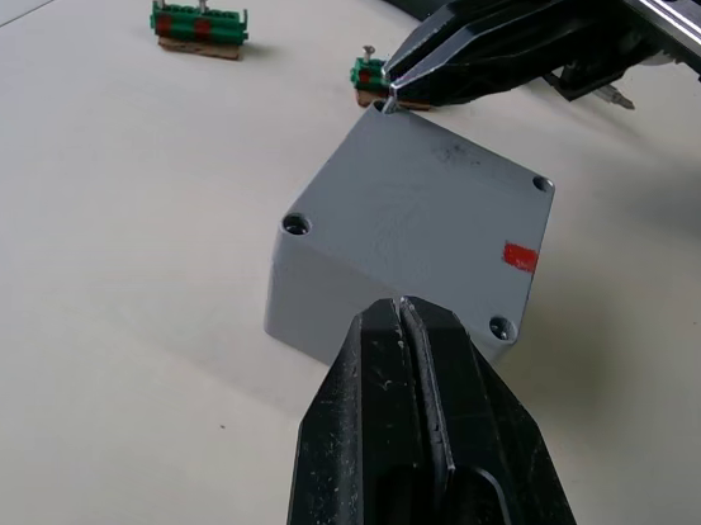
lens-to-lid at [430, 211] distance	15.6 centimetres.
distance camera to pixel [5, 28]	24.3 centimetres.
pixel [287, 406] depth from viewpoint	16.4 centimetres.
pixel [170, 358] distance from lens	16.4 centimetres.
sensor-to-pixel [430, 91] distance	17.7 centimetres.
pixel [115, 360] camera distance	15.9 centimetres.
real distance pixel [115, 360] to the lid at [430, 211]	11.1 centimetres.
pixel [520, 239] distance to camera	15.9 centimetres.
